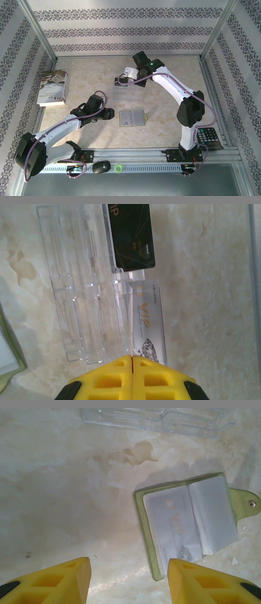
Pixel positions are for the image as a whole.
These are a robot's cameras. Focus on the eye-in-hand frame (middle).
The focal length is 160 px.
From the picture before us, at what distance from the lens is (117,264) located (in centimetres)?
17.3

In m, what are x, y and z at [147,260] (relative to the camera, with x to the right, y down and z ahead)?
(0.017, -0.042, 0.159)

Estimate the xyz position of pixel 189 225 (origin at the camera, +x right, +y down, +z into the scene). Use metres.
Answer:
(0.108, -0.143, 0.290)

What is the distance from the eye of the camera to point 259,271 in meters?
0.366

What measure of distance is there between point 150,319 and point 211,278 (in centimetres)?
22.0

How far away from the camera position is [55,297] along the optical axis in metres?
0.230

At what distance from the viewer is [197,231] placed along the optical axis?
297mm

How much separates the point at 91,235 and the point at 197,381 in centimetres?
34.8

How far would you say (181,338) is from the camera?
0.311 m

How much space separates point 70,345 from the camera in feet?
0.800

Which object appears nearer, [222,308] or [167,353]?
[167,353]

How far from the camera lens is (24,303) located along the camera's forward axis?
21.8 cm

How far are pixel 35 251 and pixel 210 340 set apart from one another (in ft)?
1.156

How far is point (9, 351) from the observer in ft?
0.686

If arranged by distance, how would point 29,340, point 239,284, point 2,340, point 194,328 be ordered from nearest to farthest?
point 2,340, point 29,340, point 194,328, point 239,284

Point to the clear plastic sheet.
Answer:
(77, 286)

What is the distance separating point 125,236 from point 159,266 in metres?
0.128

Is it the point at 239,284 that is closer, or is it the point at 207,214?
the point at 207,214
